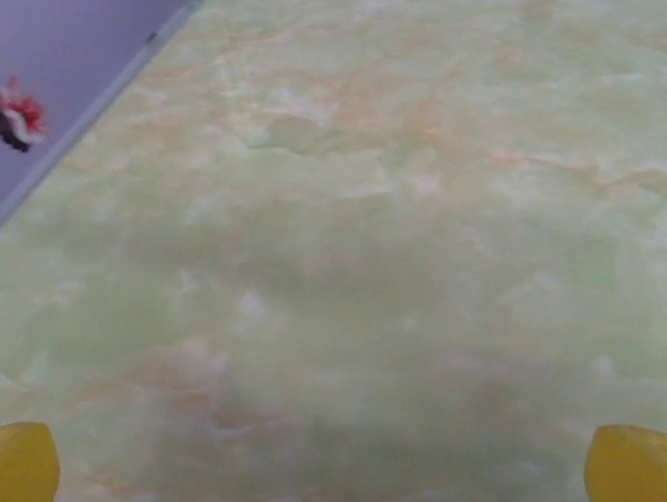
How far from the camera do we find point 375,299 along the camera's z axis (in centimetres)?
18.7

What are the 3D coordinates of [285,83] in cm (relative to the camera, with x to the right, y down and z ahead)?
(-2.6, -8.9, 28.4)

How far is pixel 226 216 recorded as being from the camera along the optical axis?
0.222 meters

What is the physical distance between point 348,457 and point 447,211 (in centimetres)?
10.3

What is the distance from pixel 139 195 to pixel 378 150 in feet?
0.359

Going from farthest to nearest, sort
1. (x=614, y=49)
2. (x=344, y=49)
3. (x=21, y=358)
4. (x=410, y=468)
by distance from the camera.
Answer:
(x=344, y=49), (x=614, y=49), (x=21, y=358), (x=410, y=468)

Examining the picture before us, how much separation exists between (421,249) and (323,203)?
0.153 ft

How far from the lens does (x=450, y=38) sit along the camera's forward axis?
29.6 cm

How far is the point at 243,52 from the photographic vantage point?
313 millimetres

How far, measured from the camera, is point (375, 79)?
0.277 metres

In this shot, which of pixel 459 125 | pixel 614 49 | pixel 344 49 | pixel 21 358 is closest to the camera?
pixel 21 358

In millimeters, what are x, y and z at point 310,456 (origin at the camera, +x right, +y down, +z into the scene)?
(-7, 59, 153)

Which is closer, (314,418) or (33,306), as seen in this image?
(314,418)

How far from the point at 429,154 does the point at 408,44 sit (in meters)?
0.096

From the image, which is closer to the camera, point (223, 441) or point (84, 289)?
point (223, 441)

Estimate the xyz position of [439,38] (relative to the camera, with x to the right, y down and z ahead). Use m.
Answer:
(0.059, -0.118, 0.297)

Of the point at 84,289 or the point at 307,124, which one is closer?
the point at 84,289

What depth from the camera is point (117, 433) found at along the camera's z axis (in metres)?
0.164

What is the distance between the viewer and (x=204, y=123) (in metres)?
0.269

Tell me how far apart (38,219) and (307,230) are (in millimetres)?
125

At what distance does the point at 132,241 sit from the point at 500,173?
15.5 cm

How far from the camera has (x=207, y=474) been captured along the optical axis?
0.153m

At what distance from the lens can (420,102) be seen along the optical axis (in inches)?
10.20
